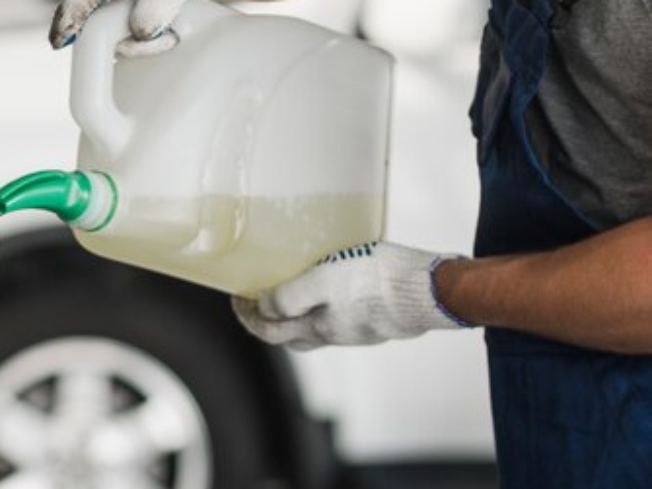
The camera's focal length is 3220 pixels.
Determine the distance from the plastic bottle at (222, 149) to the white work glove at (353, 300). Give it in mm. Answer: 184 mm
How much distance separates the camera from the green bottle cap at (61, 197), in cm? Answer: 284.0 cm
